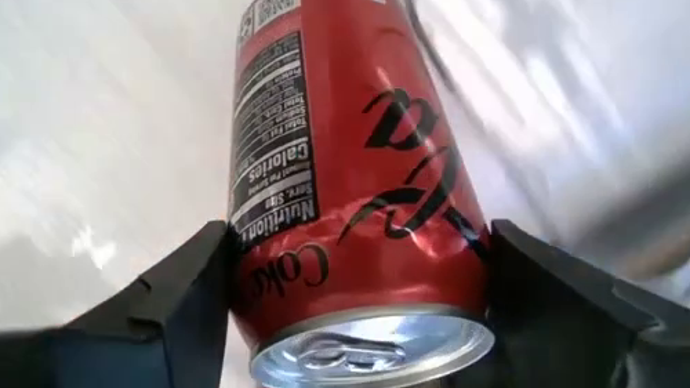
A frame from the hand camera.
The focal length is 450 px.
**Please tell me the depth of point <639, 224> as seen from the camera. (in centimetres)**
Around 28.7 cm.

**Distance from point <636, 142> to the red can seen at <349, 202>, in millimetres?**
Around 255 mm.

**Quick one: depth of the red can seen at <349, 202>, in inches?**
That's 3.6 in.

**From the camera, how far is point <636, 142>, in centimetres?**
I'd estimate 27.5 cm.

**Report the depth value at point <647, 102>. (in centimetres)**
Close to 26.5 cm.

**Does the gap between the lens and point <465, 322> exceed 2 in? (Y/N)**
Y

